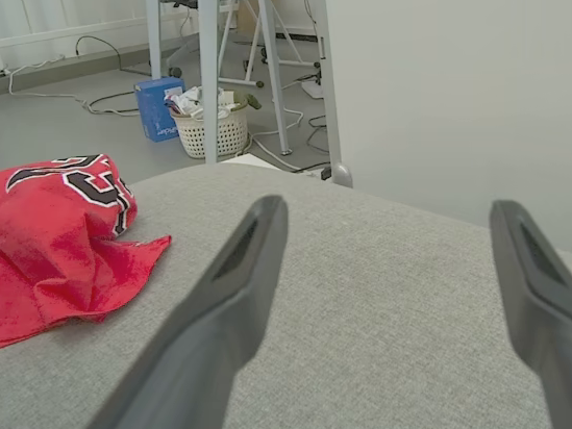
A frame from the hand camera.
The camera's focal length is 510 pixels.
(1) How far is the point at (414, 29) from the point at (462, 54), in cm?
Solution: 7.7
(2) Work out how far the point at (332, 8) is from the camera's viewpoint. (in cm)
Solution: 72.3
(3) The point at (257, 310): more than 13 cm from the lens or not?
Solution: No.
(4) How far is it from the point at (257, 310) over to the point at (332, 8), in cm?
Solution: 70.9
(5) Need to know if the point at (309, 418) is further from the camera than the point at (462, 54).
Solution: No.
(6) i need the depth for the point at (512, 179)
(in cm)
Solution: 60.3
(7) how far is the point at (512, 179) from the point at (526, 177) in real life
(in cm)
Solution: 2.1
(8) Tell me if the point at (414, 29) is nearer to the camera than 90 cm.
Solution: Yes.
